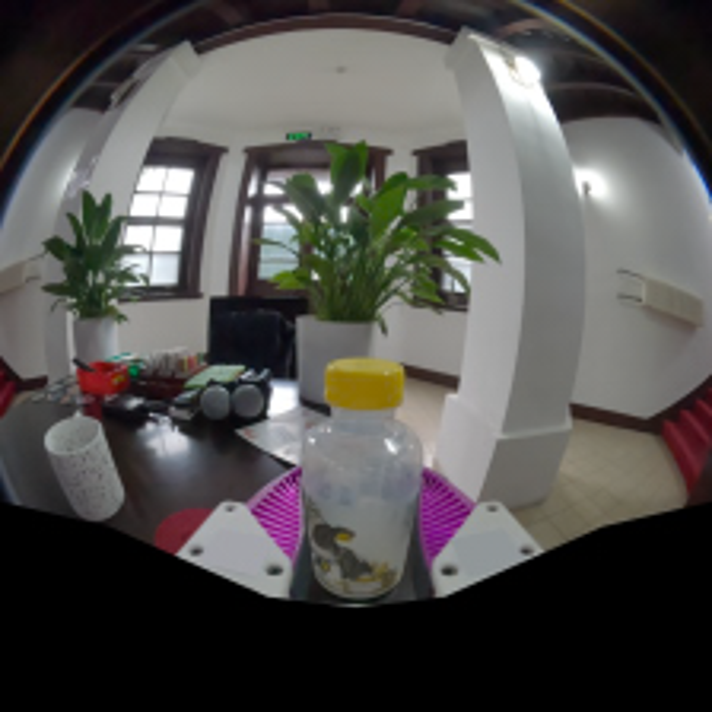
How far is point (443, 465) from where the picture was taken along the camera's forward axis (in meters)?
1.423

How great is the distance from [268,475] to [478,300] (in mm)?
1185

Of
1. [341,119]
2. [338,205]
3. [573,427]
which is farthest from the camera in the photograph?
[341,119]

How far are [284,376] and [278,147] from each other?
128.26 inches

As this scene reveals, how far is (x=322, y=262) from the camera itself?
0.474 metres

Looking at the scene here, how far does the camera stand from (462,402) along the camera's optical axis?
1.317 metres

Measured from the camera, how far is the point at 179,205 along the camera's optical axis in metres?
2.670

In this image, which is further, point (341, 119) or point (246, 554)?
point (341, 119)

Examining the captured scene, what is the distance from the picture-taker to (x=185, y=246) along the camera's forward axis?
286.9 cm

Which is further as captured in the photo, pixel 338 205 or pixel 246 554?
pixel 338 205

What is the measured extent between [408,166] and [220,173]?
2.453 m

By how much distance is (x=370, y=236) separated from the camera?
1.607 feet

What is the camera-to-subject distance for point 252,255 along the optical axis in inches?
132.22

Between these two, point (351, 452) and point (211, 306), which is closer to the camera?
point (351, 452)

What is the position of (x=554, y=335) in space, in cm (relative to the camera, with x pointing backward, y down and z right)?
(-89.7, -7.9, 78.6)

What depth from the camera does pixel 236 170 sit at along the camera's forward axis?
2759mm

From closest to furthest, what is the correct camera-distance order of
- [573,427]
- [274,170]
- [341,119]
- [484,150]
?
[484,150] < [573,427] < [341,119] < [274,170]

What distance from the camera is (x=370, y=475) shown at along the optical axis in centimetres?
10.0

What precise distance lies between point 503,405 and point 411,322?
96.43 inches

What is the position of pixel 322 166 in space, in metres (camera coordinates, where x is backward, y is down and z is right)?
(-3.158, -2.581, -0.467)

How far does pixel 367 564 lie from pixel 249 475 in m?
0.228

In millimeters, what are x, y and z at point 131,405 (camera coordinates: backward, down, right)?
(-346, 85, -380)

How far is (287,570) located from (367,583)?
3.14 inches
